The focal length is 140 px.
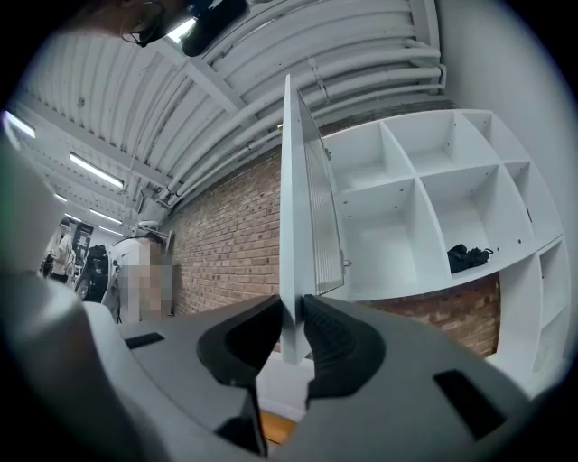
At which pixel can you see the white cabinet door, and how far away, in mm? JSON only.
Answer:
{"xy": [292, 199], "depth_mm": 124}

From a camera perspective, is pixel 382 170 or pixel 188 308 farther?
pixel 188 308

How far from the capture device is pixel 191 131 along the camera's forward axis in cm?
127.9

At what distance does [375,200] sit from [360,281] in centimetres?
32.5

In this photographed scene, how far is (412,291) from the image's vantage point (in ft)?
0.80

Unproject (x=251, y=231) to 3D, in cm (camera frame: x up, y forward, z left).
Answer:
(-1.9, 102.5, 30.8)

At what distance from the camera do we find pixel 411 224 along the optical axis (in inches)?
16.61

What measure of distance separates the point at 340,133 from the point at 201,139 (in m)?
1.81

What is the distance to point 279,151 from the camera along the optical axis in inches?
47.33

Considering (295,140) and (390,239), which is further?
(390,239)

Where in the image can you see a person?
(135, 281)

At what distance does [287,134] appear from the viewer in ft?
0.48

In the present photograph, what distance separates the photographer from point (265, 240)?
36.69 inches

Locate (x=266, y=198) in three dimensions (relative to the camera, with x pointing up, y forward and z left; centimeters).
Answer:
(23.7, 105.6, 19.6)

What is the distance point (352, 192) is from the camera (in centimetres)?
41.0

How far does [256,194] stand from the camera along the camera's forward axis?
45.06 inches

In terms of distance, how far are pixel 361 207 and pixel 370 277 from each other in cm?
28.8

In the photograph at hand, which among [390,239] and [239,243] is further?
[239,243]

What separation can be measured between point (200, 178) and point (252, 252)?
1382 millimetres
